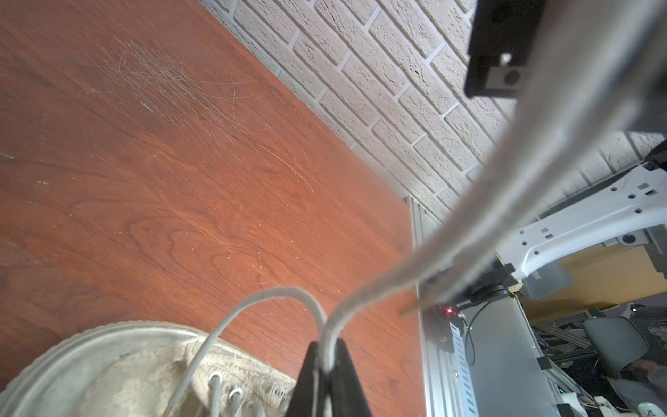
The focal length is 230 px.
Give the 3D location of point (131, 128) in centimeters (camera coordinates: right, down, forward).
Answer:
(-21.7, -9.0, 25.8)

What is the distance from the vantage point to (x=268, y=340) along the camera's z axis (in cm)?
23.0

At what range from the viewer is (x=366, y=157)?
651mm

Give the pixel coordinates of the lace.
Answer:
(335, 321)

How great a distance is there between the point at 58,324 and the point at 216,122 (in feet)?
0.901

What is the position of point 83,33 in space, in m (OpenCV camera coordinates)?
(-0.296, -0.206, 0.283)

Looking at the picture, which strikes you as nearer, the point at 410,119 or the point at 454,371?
the point at 454,371

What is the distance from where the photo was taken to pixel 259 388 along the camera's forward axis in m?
0.164

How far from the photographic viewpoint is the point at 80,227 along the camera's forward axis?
0.613 ft

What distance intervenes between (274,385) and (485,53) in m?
0.218

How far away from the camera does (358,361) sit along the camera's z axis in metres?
0.283

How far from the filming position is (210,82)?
1.265 feet

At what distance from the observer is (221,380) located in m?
0.155

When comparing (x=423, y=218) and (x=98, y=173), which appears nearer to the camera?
(x=98, y=173)

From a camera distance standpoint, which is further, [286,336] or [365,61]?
[365,61]

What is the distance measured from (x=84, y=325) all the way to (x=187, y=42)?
42.9 centimetres

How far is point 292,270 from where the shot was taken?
29.1 centimetres

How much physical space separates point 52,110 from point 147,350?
0.236m
